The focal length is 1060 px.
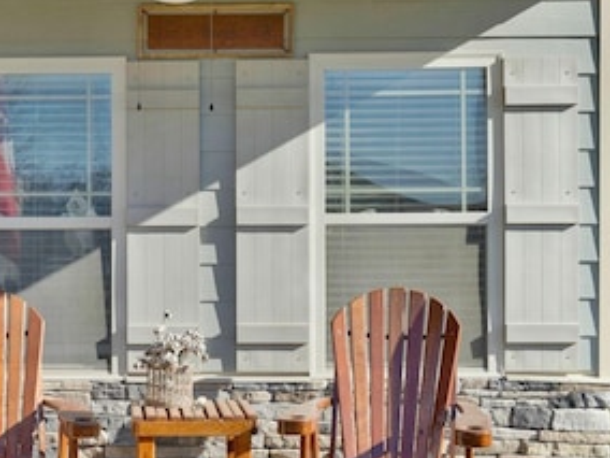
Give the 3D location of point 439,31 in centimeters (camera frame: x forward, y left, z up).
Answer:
(480, -58, 86)

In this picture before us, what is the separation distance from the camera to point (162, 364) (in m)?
4.20

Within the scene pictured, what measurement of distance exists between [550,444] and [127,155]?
224 cm

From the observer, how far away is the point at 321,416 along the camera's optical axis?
4233 millimetres

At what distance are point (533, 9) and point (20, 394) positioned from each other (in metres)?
2.75

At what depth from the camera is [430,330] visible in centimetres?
427

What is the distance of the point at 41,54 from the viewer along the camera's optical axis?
460 centimetres

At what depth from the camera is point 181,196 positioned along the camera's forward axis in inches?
184

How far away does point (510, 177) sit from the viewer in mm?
4807

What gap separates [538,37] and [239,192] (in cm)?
147

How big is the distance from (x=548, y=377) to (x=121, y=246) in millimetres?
1960

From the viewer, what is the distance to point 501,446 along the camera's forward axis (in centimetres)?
479

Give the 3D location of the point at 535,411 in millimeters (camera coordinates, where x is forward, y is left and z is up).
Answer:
(4805, -997, -799)

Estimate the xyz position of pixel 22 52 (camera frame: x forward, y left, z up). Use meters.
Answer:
(4.60, 1.24, 0.78)

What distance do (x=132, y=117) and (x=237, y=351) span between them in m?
1.13

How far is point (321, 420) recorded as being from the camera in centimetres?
451

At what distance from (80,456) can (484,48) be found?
2.53 metres

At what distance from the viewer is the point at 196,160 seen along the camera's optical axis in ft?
15.4
